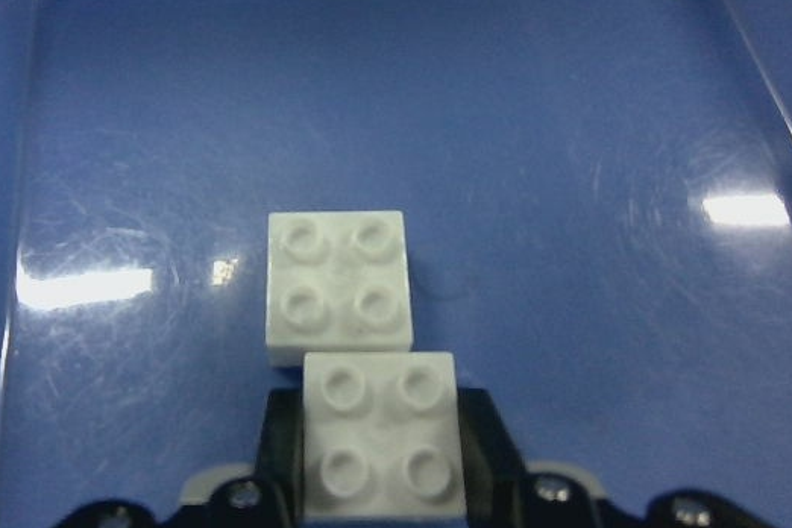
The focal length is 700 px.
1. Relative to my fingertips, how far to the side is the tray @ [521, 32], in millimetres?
right: 48 mm
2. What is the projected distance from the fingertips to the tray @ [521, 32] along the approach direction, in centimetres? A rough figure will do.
~7 cm
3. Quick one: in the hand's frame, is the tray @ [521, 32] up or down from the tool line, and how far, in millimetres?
up: 98 mm
